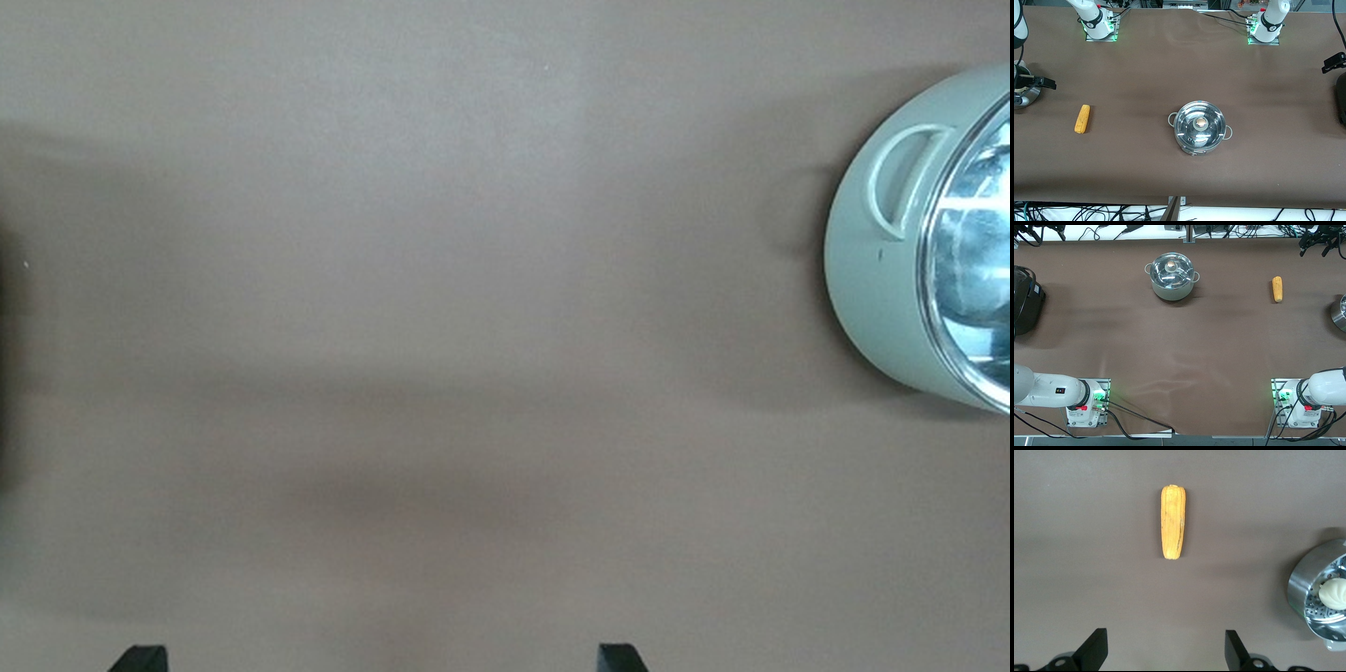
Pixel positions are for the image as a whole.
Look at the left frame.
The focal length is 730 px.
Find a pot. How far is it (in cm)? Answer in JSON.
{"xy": [886, 255], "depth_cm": 49.1}
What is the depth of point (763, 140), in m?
0.564
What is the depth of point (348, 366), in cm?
60.5
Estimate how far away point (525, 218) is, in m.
0.578
